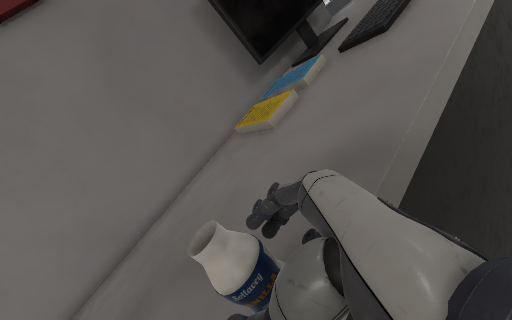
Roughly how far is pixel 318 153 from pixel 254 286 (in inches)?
8.70

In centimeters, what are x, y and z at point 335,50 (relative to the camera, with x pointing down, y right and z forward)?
(-30.7, 22.3, 64.3)

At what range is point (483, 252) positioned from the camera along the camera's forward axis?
0.442 metres

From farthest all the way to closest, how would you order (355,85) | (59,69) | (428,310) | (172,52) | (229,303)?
(172,52) → (59,69) → (355,85) → (229,303) → (428,310)

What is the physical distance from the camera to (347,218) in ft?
0.299

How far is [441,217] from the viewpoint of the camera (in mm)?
361

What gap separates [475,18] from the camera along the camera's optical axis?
0.330 meters

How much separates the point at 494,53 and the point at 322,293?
667 millimetres

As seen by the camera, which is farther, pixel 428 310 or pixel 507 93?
pixel 507 93

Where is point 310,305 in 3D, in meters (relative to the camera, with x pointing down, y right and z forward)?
(0.056, 0.021, 0.088)

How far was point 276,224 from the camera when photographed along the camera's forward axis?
0.203 metres

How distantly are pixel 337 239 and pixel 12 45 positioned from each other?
0.795 meters

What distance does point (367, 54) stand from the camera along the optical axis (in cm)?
46.5

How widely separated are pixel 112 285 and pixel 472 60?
88.9 centimetres

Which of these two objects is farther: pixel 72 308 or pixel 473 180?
pixel 72 308

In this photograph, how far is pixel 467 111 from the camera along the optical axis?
1.344ft

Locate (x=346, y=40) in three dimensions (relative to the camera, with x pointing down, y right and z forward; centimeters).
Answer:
(-29.4, 22.3, 56.5)

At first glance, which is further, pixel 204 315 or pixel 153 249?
pixel 153 249

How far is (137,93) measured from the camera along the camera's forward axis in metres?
0.653

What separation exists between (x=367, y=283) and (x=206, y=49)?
81.4cm

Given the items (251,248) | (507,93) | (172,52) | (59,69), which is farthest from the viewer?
(172,52)

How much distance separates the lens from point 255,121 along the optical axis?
23.50 inches

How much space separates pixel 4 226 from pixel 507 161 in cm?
114.2
